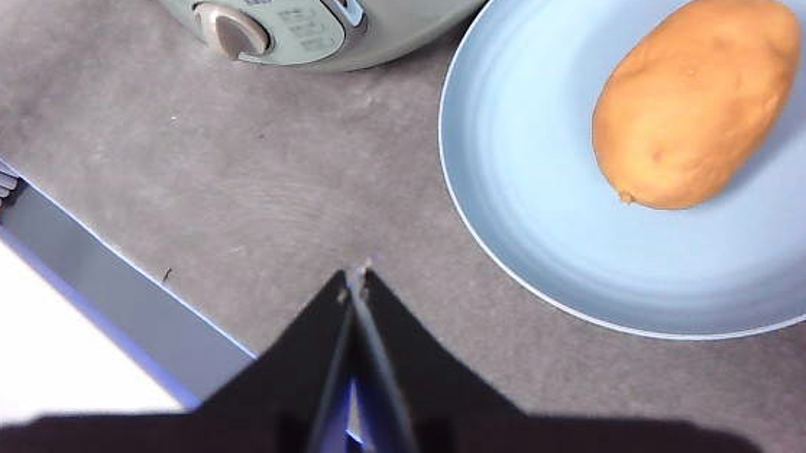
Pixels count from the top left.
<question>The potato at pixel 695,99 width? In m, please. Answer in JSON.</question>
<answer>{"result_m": 0.059}</answer>
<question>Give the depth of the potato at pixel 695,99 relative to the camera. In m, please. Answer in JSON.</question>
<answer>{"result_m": 0.244}</answer>
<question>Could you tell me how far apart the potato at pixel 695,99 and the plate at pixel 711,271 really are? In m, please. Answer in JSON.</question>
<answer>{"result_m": 0.077}</answer>
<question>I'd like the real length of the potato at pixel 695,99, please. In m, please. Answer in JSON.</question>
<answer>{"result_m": 0.093}</answer>
